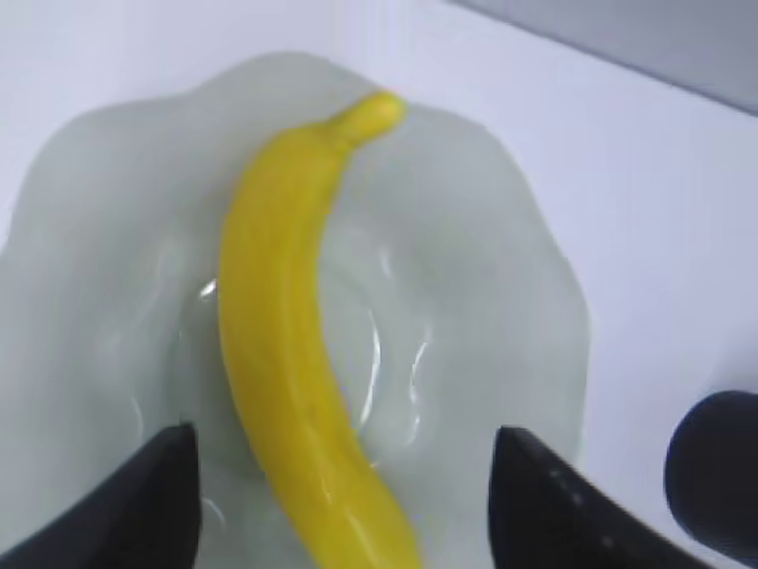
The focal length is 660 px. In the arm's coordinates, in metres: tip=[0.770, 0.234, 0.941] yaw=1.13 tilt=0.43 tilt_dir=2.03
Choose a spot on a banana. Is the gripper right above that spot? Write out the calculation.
Banana: pixel (303, 362)
Where the gripper would land: (243, 381)
Error right in the picture ≈ 0.022 m
Error up in the picture ≈ 0.007 m
Picture right, in the arm's axes = (cos(yaw), sin(yaw)) = (cos(1.13), sin(1.13)) = (0.427, 0.904)
Picture up, in the arm's axes = (-sin(yaw), cos(yaw)) = (-0.904, 0.427)
Move = error right · picture right + error up · picture up = 0.022 · (0.427, 0.904) + 0.007 · (-0.904, 0.427) = (0.003, 0.023) m
New position = tip + move = (0.770, 0.234) + (0.003, 0.023) = (0.773, 0.257) m
Distance to move = √(0.003² + 0.023²) = 0.023 m
Lined up (within 0.02 m)? 0.023 ≥ 0.02, so no
